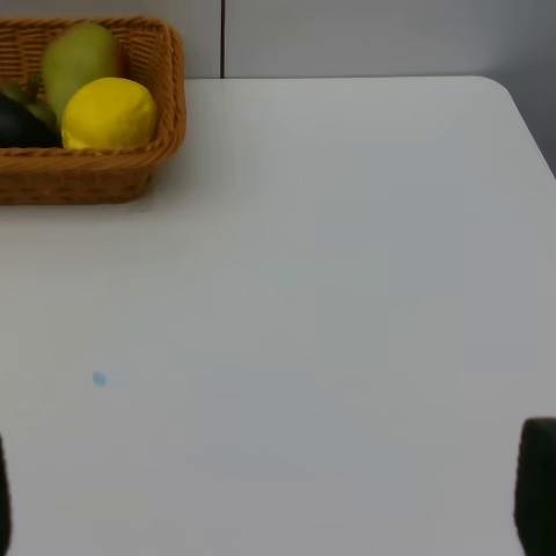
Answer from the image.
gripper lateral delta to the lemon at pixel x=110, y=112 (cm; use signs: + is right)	-9.7
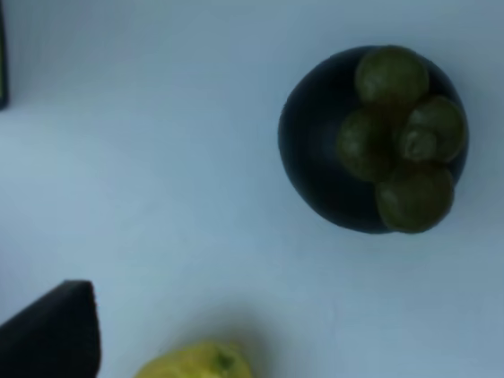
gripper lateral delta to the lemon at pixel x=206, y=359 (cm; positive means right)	-3.4
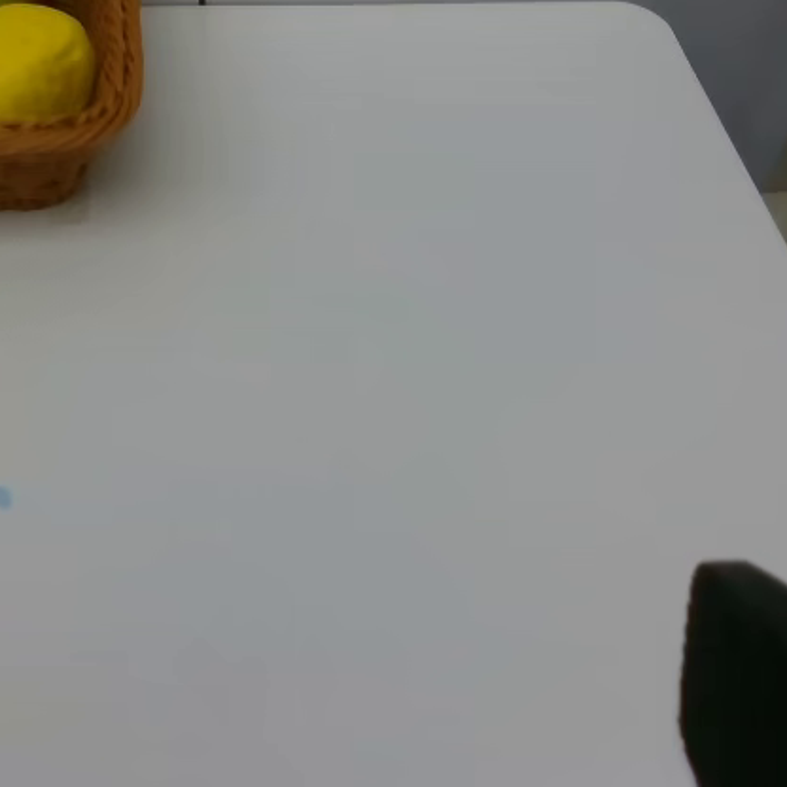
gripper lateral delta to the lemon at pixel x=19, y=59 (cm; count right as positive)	-9.7
